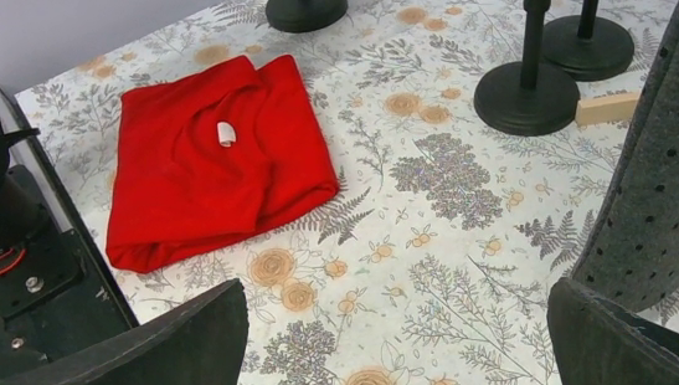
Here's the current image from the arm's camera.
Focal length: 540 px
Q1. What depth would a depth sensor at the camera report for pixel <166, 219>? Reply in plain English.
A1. That's 489 mm.

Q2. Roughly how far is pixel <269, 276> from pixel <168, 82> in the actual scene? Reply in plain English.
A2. My estimate is 344 mm.

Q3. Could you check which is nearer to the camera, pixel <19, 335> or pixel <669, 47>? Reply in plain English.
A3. Looks like pixel <669, 47>.

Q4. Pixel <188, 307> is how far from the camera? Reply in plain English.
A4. Somewhere near 121 mm.

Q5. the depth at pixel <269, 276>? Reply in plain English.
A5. Its depth is about 467 mm.

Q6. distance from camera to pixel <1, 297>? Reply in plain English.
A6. Roughly 494 mm from the viewpoint.

